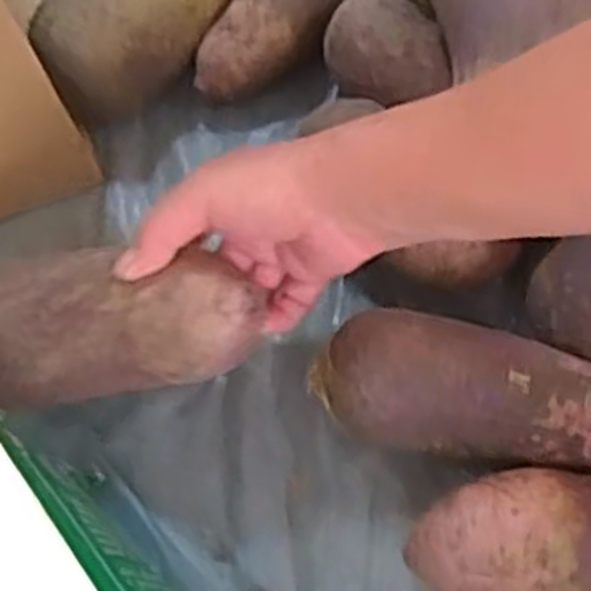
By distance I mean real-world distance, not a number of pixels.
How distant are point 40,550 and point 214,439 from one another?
6.07 inches

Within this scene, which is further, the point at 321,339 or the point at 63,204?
the point at 63,204

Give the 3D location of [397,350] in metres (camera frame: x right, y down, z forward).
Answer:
(0.047, 0.026, 0.434)

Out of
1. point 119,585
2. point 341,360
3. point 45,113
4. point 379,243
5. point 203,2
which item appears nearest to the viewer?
point 119,585

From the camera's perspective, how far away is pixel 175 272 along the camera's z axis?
430mm

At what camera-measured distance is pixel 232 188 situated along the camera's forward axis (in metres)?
0.406

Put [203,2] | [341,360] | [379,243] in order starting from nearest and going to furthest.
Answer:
[379,243] < [341,360] < [203,2]

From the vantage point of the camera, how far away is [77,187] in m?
0.592

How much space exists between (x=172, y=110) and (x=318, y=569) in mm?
298

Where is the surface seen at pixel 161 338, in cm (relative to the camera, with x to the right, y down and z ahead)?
(-5.9, 1.9, 43.0)

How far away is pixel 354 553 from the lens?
0.464 meters

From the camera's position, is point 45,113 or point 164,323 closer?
point 164,323

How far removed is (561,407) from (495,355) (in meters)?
0.038

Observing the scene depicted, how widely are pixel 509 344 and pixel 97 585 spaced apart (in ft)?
0.709

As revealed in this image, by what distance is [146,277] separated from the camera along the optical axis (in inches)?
17.09

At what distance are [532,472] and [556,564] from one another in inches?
1.92

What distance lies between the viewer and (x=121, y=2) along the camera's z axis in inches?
21.96

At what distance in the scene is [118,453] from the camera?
50.6 centimetres

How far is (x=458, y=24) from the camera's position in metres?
0.485

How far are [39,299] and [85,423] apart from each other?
0.282 feet

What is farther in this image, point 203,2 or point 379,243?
point 203,2

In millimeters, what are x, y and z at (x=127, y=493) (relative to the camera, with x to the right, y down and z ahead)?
(-86, 102, 495)

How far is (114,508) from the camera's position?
0.490 m
